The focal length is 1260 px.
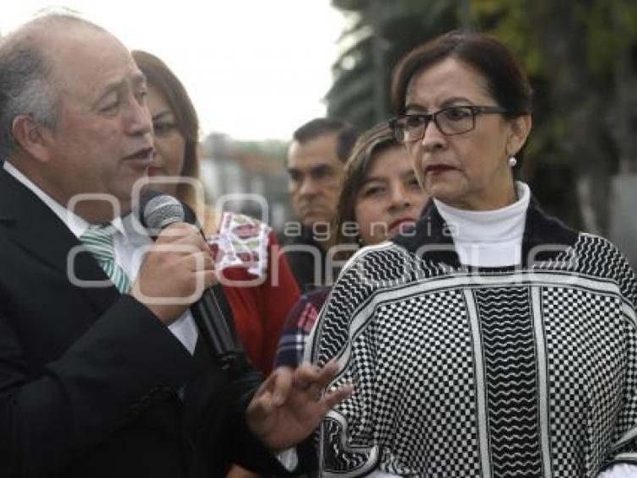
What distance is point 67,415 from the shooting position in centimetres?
258

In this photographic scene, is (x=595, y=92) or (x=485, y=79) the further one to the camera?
(x=595, y=92)

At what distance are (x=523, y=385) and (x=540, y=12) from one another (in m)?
18.6

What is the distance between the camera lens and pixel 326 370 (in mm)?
2803

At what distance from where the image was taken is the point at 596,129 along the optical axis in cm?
2088

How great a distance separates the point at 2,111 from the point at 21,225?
0.34 metres

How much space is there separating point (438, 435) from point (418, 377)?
0.15 metres

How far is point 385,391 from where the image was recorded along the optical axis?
3248 millimetres

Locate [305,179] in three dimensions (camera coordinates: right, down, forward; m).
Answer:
(-0.06, -0.27, 5.80)

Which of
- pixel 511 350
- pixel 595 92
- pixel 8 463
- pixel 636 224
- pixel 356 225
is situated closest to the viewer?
pixel 8 463

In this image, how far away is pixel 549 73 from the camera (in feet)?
69.1

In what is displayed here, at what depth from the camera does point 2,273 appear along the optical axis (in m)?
2.75

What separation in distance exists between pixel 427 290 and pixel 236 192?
32.7 metres

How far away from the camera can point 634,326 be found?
3394 mm

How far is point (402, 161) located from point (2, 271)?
2000mm

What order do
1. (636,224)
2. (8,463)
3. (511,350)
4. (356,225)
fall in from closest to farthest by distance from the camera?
(8,463)
(511,350)
(356,225)
(636,224)

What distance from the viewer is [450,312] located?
3301 millimetres

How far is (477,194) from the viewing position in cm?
344

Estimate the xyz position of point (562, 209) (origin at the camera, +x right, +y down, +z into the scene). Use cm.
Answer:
(582, -69, 3016)

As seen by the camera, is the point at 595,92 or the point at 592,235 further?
the point at 595,92

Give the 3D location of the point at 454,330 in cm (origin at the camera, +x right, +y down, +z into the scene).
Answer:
(35, 24, 327)

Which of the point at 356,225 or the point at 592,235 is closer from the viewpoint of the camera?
the point at 592,235

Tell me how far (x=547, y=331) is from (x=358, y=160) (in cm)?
141
